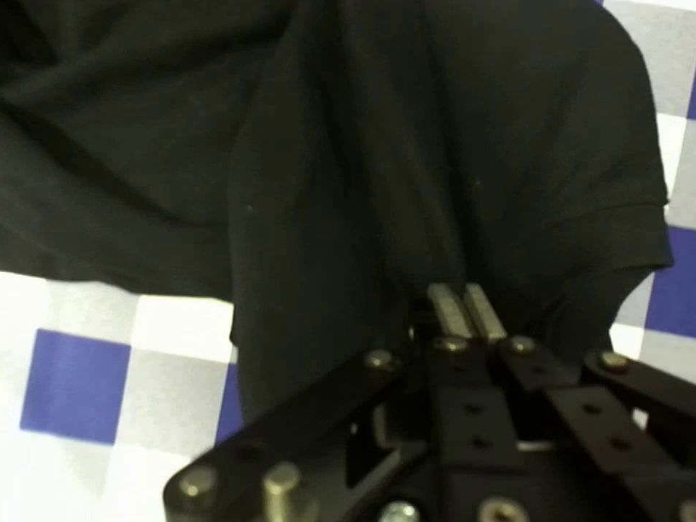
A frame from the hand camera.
Roughly how far is point (457, 300) from point (433, 40) in the actual scene?

About 95mm.

In this picture, how far from the camera is point (371, 433)?

About 122mm.

Report the point-to-point distance between the dark cloth @ (341, 182) and point (230, 122).

About 47mm.

Compare the depth of point (38, 465) and the dark cloth @ (341, 182). Which is farther?

Point (38, 465).

I want the one farther from the camera, point (433, 40) or point (501, 404).

Point (433, 40).

